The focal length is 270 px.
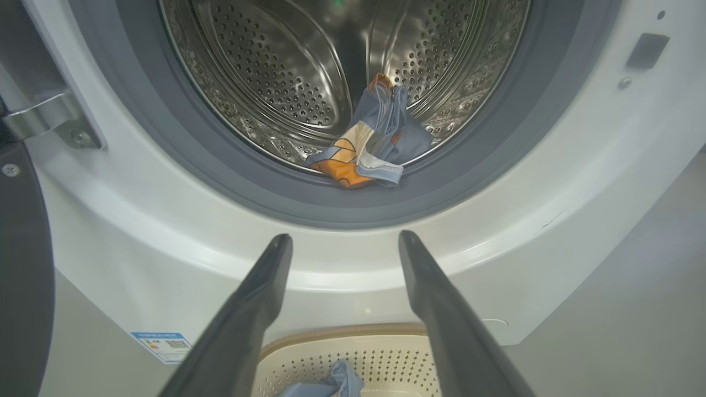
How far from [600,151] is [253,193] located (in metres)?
0.282

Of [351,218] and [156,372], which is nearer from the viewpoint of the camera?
[351,218]

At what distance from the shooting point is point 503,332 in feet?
1.227

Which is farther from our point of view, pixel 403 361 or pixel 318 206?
pixel 403 361

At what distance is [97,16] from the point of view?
14.3 cm

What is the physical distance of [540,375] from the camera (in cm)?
39.9

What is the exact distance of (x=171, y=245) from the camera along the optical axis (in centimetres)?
23.9

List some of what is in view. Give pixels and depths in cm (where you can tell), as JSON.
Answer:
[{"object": "clothes", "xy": [367, 149], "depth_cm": 28.4}, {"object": "door", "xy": [22, 275]}]

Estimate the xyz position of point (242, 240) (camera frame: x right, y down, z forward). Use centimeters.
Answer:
(-10.2, 4.6, 25.5)

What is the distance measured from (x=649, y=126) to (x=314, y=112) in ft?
1.482

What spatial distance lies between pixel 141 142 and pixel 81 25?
2.99 inches

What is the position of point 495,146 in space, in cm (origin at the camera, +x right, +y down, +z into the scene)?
(11.2, -3.5, 21.0)

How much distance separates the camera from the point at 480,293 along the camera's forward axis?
30.5cm

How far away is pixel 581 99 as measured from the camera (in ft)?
0.611

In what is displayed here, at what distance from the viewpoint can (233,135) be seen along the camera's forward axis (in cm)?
25.1

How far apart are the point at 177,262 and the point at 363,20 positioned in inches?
16.71

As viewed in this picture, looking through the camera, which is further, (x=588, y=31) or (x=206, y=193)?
(x=206, y=193)

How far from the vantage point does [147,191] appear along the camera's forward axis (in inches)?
8.44
